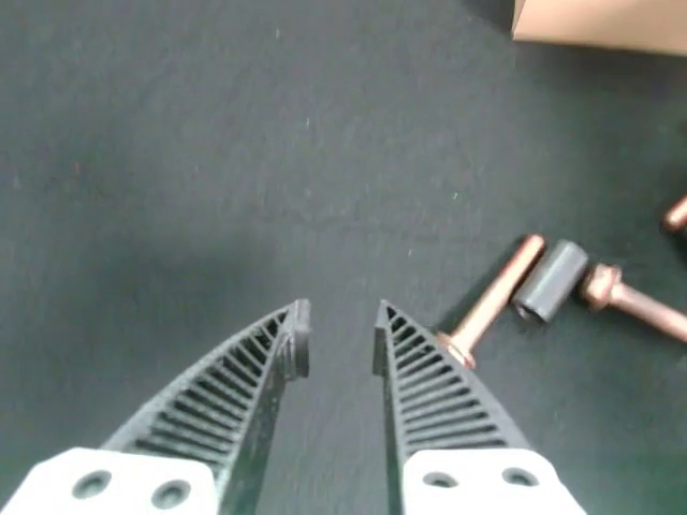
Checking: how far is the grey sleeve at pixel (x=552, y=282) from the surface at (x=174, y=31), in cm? 25.1
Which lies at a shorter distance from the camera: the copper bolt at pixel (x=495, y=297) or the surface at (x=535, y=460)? surface at (x=535, y=460)
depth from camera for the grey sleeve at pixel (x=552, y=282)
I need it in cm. 20.4
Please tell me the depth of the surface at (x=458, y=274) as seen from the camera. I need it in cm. 22.3
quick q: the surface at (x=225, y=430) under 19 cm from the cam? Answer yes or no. Yes
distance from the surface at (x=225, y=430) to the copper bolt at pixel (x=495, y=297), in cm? 15.1
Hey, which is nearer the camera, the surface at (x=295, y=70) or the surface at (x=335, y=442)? surface at (x=335, y=442)
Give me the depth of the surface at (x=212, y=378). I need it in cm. 9.7
